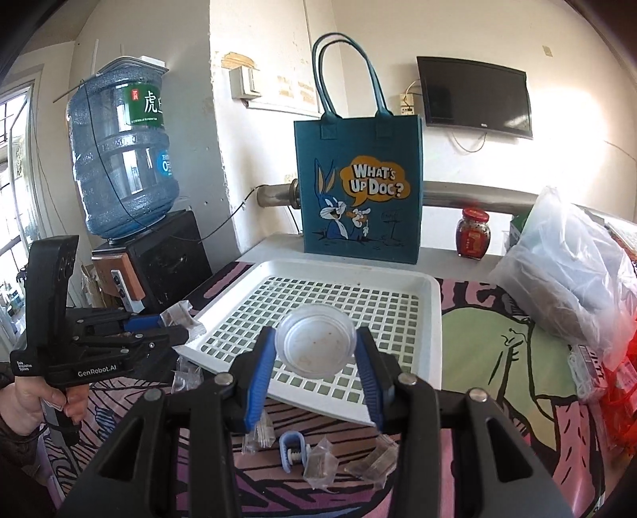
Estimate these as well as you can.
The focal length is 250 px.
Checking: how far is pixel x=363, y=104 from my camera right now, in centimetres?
130 centimetres, roughly.

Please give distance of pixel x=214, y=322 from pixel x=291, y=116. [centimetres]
Straight line: 75 centimetres.

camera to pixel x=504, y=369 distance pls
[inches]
Roughly 8 inches.

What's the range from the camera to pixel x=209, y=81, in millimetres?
408 millimetres.

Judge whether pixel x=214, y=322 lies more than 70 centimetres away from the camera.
no

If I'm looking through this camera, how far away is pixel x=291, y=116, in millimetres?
It's about 751 millimetres away.

